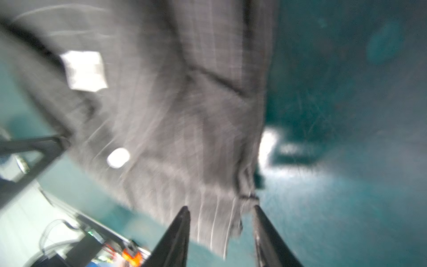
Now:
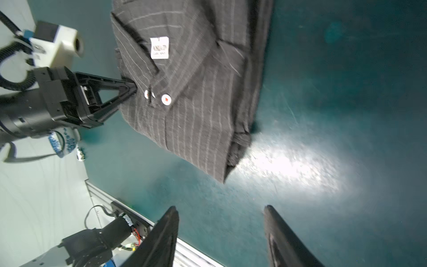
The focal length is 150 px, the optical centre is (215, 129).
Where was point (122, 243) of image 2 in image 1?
[95, 257]
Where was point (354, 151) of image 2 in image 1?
[380, 222]
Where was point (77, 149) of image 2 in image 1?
[15, 157]
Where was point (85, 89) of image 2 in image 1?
moved
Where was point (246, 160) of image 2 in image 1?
hidden
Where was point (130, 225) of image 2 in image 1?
[100, 241]
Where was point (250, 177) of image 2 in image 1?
hidden
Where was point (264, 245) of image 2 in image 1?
out of view
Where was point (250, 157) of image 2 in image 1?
hidden
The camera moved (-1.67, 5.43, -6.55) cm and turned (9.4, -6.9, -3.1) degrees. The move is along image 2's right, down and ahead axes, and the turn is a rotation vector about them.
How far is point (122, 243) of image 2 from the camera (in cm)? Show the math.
Match in image 1: (95, 257)
Lens distortion: small, but non-square pixels can throw off triangulation
Depth ~ 48.6 cm
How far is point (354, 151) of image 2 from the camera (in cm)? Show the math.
Match in image 1: (380, 222)
Lens distortion: small, but non-square pixels can throw off triangulation
Depth ~ 13.5 cm
